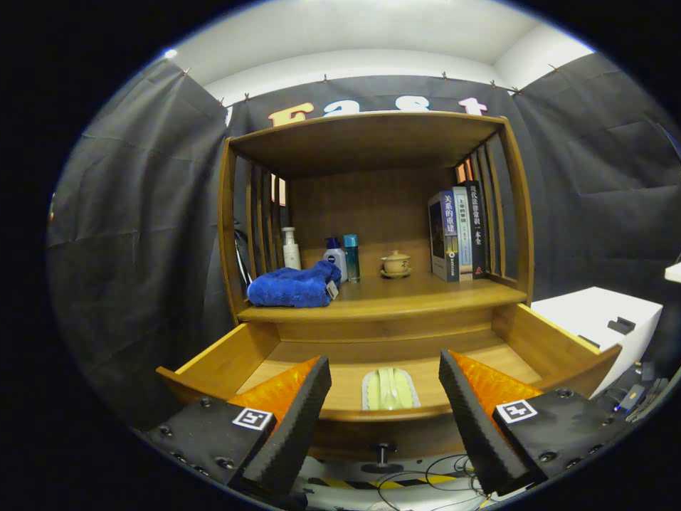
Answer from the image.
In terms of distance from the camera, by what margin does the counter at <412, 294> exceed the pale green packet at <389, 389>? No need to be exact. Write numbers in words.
one hundred eighty-two millimetres
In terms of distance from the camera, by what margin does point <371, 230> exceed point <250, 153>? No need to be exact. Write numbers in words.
two hundred fifty-four millimetres
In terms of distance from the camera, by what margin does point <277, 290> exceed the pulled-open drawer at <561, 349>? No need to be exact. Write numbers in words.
two hundred fifty-two millimetres
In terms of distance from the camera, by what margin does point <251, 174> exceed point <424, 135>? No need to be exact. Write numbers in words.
eighty-one millimetres
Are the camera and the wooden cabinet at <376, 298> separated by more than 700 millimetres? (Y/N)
N
